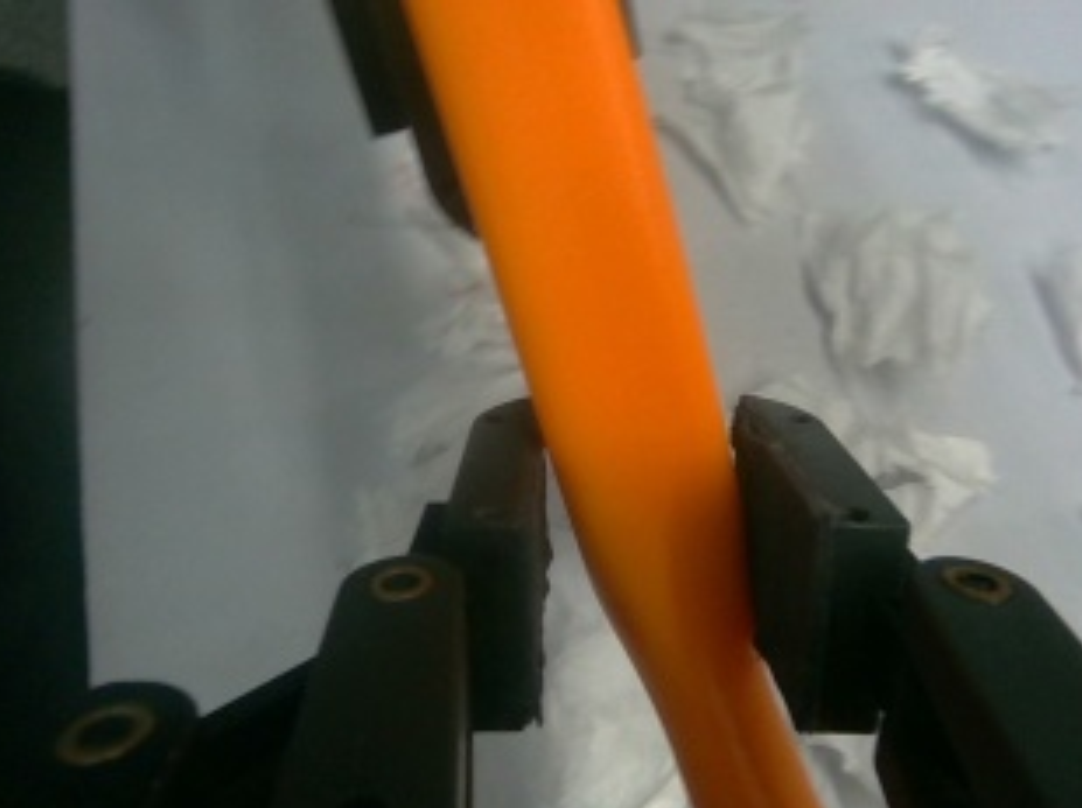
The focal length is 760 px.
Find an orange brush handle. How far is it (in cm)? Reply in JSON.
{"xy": [541, 106], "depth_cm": 7.8}
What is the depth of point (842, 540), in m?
0.072
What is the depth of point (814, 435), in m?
0.092
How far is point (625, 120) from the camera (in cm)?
7.9
